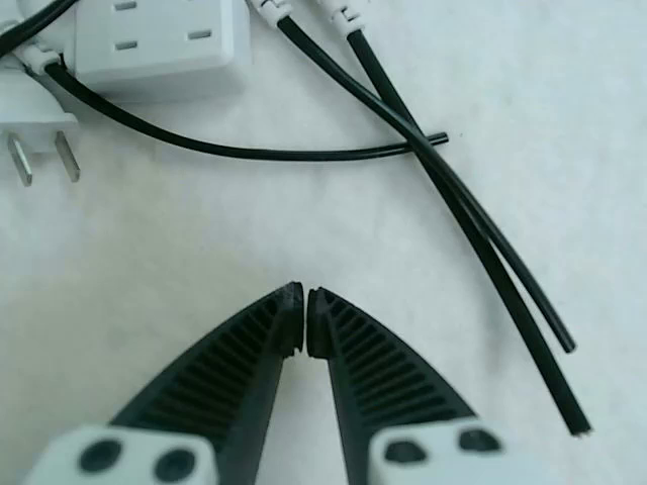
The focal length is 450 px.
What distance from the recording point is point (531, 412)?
0.131m

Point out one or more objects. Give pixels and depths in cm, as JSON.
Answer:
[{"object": "plug", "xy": [39, 126], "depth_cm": 13.6}]

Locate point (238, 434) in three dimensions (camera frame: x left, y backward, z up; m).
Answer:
(0.017, -0.081, -0.034)

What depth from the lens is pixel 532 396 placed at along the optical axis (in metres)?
0.132

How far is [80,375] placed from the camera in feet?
0.443

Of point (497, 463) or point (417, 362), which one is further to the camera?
point (417, 362)

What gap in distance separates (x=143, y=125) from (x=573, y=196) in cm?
13.2

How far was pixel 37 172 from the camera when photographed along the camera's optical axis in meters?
0.143

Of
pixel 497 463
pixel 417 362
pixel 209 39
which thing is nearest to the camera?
pixel 497 463

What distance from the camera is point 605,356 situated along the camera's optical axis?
132 millimetres

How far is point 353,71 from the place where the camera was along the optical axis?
0.470 ft

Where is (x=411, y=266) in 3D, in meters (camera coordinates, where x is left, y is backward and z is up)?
(-0.023, -0.136, -0.007)

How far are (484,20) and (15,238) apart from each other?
0.528ft

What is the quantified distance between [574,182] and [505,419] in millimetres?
73

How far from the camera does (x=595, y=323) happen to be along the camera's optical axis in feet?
0.437

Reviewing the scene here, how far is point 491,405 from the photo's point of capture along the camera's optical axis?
0.132m

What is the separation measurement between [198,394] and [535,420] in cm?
9.6

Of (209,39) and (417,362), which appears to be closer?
(417,362)
